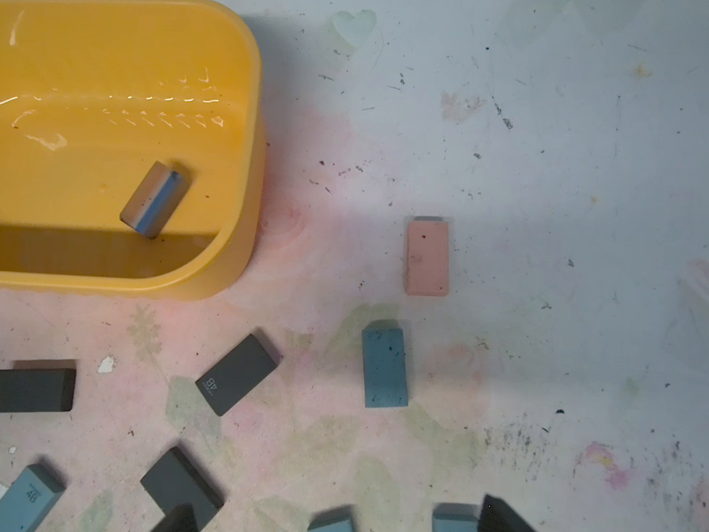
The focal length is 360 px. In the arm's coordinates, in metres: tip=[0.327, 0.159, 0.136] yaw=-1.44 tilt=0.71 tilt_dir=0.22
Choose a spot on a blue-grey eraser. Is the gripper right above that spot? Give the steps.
Blue-grey eraser: pixel (28, 500)
Where the gripper would land: (344, 454)
Offset right in the image ≈ -0.186 m
Offset up in the image ≈ -0.027 m
Image right, in the arm's axes = (cos(yaw), sin(yaw)) = (cos(-1.44), sin(-1.44)) = (0.130, -0.991)
Image up, in the arm's axes = (-sin(yaw), cos(yaw)) = (0.991, 0.130)
Move = offset right · image right + offset up · image up = -0.186 · (0.130, -0.991) + (-0.027) · (0.991, 0.130) = (-0.051, 0.181) m
Goal = tip + move = (0.327, 0.159) + (-0.051, 0.181) = (0.276, 0.340) m
Length of the move = √((-0.051)² + 0.181²) = 0.188 m
Lined up (within 0.02 m)? 0.188 ≥ 0.02, so no
